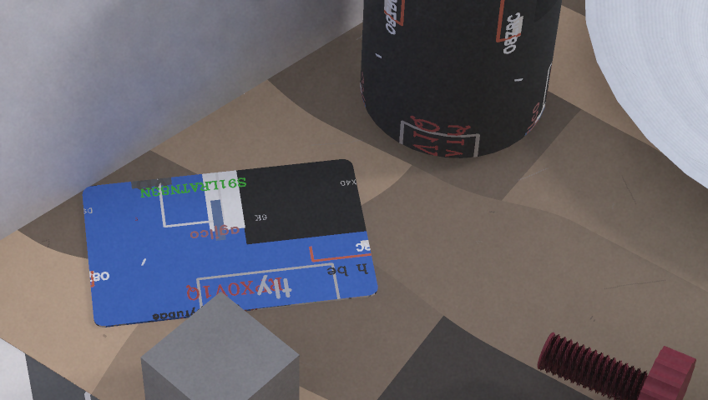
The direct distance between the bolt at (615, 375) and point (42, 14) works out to 0.191 m.
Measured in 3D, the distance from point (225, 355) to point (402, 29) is 0.114 m.
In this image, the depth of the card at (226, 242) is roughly 0.589 m.
